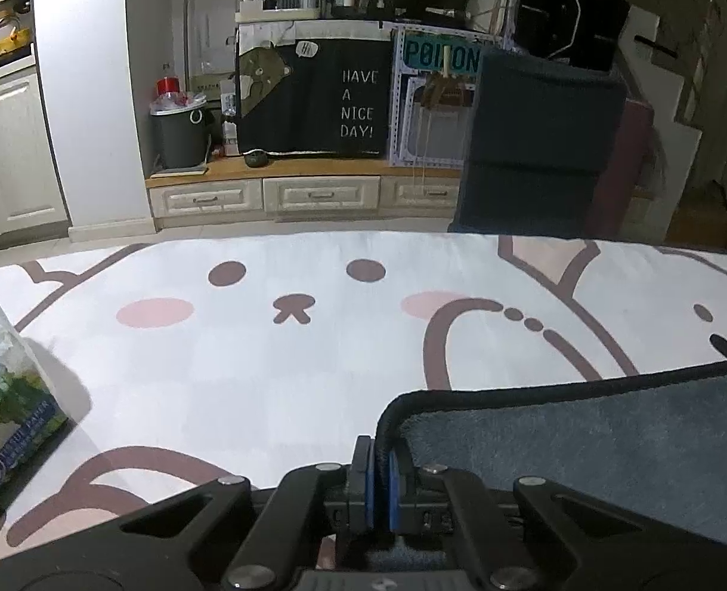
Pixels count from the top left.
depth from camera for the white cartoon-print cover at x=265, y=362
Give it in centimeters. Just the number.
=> 21.6
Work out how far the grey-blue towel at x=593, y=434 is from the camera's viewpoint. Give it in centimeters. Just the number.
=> 17.1
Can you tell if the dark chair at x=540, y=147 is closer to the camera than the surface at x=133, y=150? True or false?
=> true
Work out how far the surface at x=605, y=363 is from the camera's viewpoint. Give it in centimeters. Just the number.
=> 22.5
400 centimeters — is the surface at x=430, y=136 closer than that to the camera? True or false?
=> true
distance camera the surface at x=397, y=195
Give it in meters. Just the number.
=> 1.865
